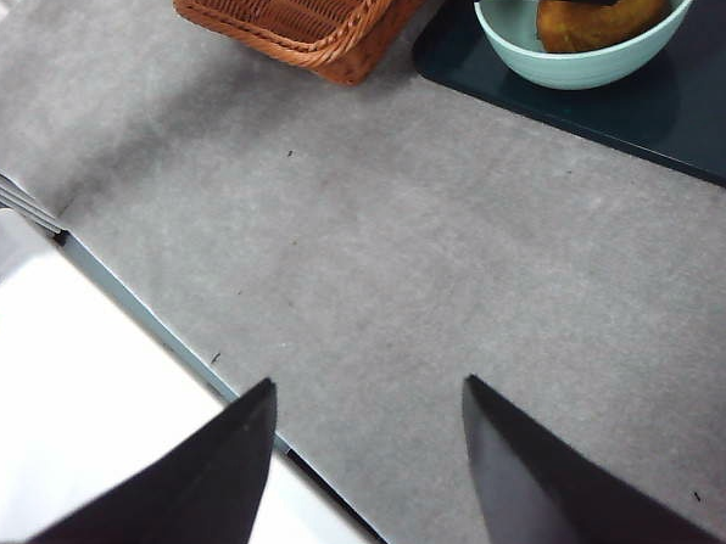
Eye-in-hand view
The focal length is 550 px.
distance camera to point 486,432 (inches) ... 4
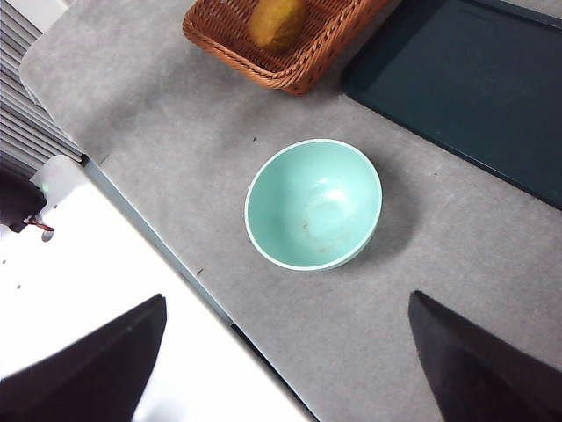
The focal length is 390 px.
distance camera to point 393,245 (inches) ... 14
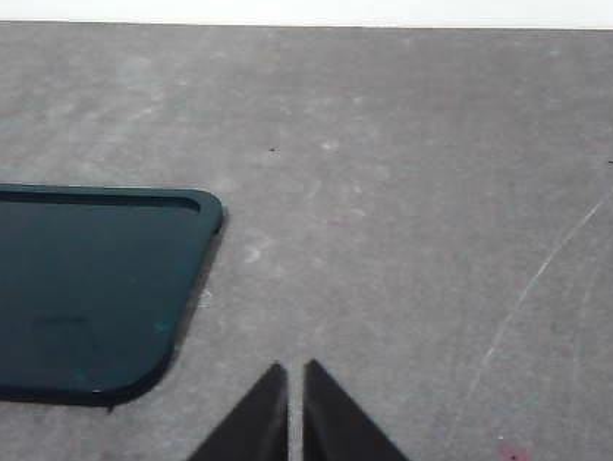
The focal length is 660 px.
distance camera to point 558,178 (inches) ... 17
